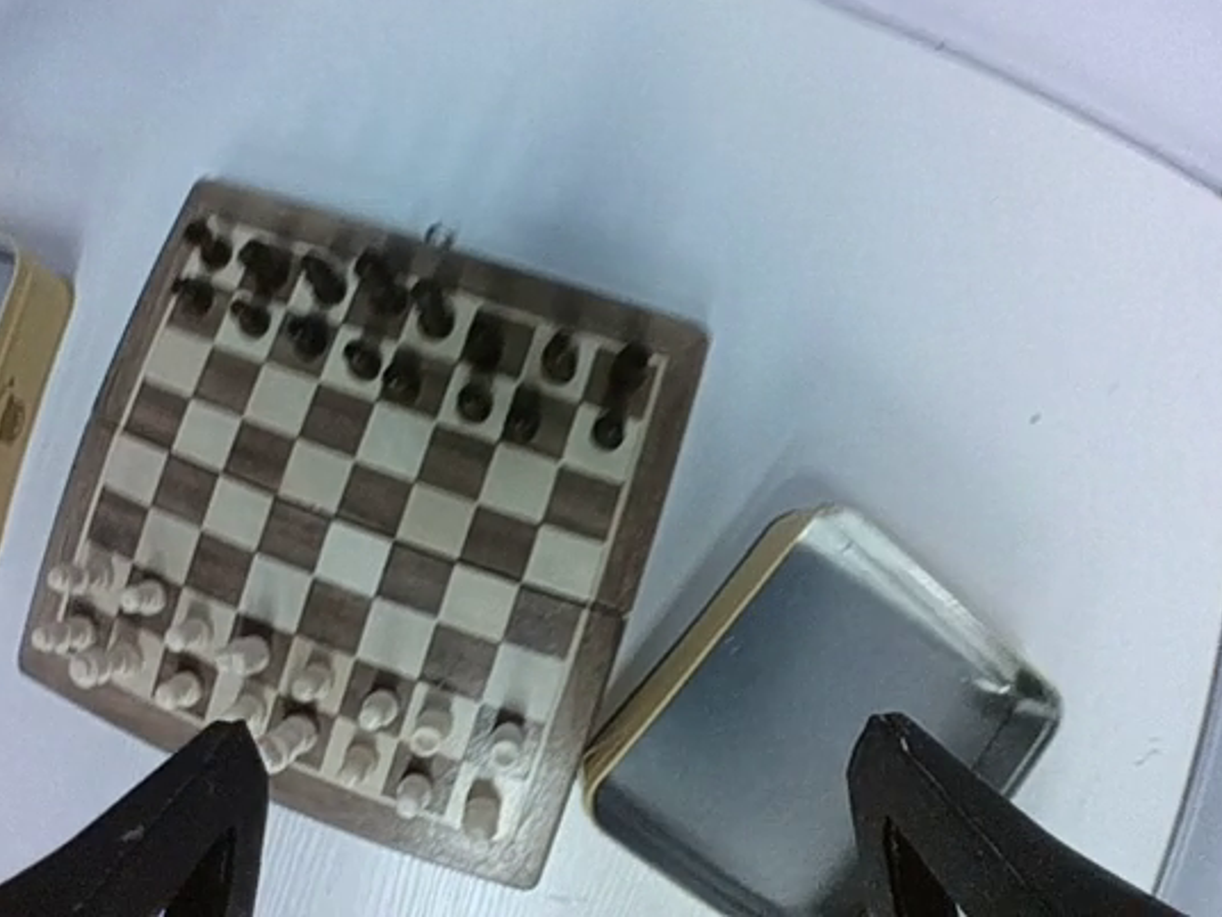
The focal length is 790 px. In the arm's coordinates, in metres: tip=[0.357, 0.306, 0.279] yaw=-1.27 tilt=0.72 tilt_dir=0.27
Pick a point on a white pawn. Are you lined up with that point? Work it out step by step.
White pawn: at (147, 598)
Going straight down, the gripper lands at: (541, 633)
Offset right in the image ≈ -0.191 m
Offset up in the image ≈ 0.009 m
Image right, in the arm's axes = (cos(yaw), sin(yaw)) = (cos(-1.27), sin(-1.27)) = (0.296, -0.955)
Image up, in the arm's axes = (-sin(yaw), cos(yaw)) = (0.955, 0.296)
Move = offset right × image right + offset up × image up = -0.191 × (0.296, -0.955) + 0.009 × (0.955, 0.296) = (-0.048, 0.185) m
Goal = tip + move = (0.357, 0.306) + (-0.048, 0.185) = (0.309, 0.491) m
Distance to move = √((-0.048)² + 0.185²) = 0.191 m
Lined up (within 0.02 m)? 0.191 ≥ 0.02, so no
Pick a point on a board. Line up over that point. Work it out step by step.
Board: at (429, 553)
Going straight down, the gripper lands at: (541, 633)
Offset right in the image ≈ -0.050 m
Offset up in the image ≈ 0.037 m
Image right, in the arm's axes = (cos(yaw), sin(yaw)) = (cos(-1.27), sin(-1.27)) = (0.296, -0.955)
Image up, in the arm's axes = (-sin(yaw), cos(yaw)) = (0.955, 0.296)
Move = offset right × image right + offset up × image up = -0.050 × (0.296, -0.955) + 0.037 × (0.955, 0.296) = (0.021, 0.059) m
Goal = tip + move = (0.357, 0.306) + (0.021, 0.059) = (0.378, 0.365) m
Distance to move = √(0.021² + 0.059²) = 0.063 m
Lined up already (within 0.02 m)? 0.063 ≥ 0.02, so no
